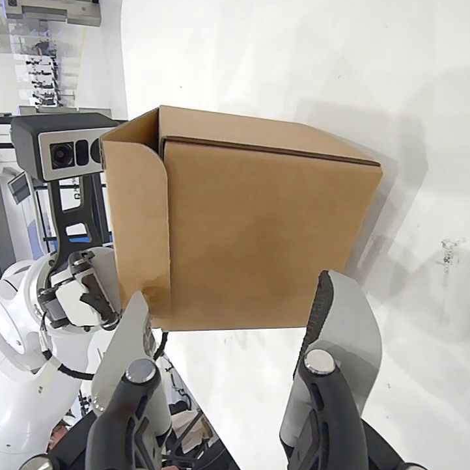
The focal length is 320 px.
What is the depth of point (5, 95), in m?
3.827
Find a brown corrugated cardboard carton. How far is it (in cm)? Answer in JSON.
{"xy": [231, 213], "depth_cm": 11.3}
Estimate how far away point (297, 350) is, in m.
0.216
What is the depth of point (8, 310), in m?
0.266
